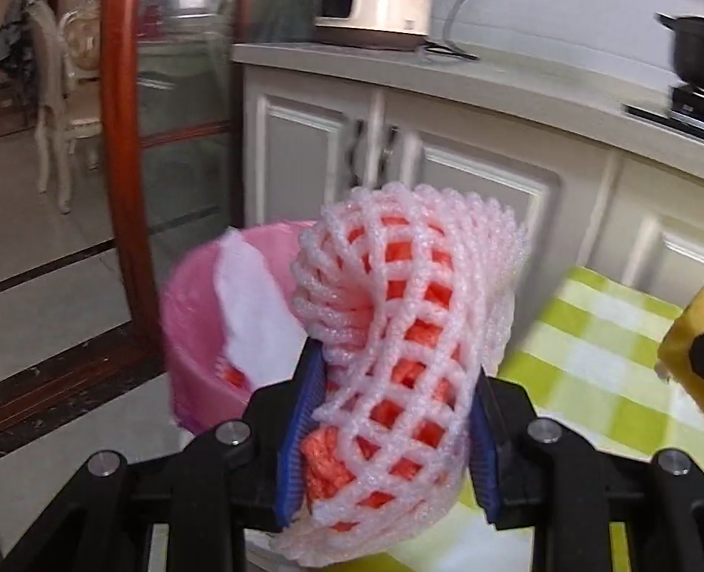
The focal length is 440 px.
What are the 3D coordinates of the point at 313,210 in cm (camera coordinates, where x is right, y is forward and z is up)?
(-7.7, 87.4, 15.0)

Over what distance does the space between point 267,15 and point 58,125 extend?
132.7 centimetres

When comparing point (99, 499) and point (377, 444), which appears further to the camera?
point (377, 444)

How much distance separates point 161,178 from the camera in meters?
1.014

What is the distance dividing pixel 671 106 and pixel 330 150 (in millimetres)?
602

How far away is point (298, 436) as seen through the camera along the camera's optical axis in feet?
0.297

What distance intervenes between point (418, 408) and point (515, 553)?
7.97 inches

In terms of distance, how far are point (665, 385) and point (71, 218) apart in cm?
224.0

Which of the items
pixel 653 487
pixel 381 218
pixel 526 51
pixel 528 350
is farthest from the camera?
pixel 526 51

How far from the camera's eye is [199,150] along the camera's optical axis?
107.5 centimetres

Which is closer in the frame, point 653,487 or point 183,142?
point 653,487

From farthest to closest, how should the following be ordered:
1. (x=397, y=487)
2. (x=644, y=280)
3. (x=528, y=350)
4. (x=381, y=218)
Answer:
(x=644, y=280) > (x=528, y=350) > (x=381, y=218) > (x=397, y=487)

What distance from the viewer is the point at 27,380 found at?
989 millimetres

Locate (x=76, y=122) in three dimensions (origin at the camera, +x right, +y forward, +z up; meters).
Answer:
(-1.340, 1.710, 0.733)

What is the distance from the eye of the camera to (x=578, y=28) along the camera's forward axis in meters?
0.847

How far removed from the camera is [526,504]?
0.066 m

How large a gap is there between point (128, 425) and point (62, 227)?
4.115ft

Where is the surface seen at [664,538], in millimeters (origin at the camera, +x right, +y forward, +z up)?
(49, 50, -44)

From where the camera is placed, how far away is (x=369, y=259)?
10.9 cm

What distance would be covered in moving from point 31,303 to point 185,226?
0.732 metres

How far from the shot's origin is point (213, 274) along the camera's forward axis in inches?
13.85

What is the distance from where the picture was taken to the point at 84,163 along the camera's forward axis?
91.43 inches

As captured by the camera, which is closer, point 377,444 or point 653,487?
point 653,487
